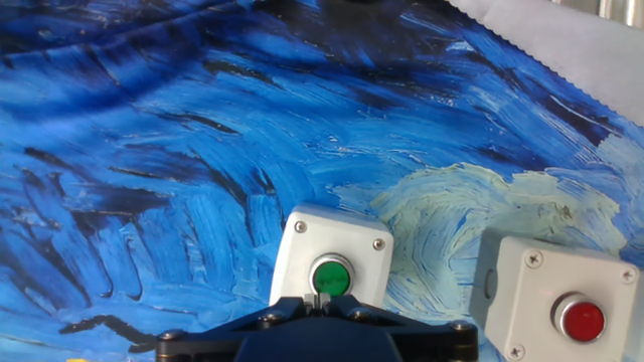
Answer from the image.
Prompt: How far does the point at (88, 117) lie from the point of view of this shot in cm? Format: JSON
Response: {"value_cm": 36.6}

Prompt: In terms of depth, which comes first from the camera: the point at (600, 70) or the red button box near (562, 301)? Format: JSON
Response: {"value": "red button box near (562, 301)"}

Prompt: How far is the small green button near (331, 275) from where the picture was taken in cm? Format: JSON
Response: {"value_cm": 28.6}

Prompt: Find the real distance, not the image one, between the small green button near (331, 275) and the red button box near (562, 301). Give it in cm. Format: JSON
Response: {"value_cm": 14.2}

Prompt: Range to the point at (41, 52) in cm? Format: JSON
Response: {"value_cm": 36.4}

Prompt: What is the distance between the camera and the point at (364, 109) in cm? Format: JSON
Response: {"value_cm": 36.2}

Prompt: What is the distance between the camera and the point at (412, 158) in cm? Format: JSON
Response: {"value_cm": 36.4}

